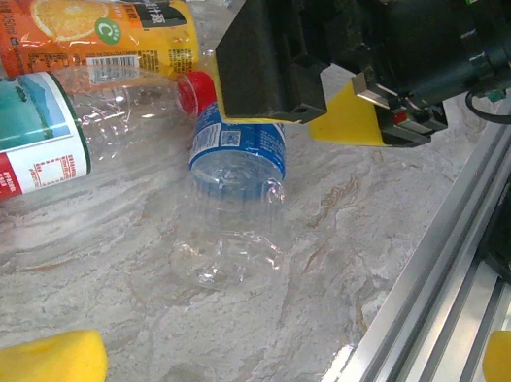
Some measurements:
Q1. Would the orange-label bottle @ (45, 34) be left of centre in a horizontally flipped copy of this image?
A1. no

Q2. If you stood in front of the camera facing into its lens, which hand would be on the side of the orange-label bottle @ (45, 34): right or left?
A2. right

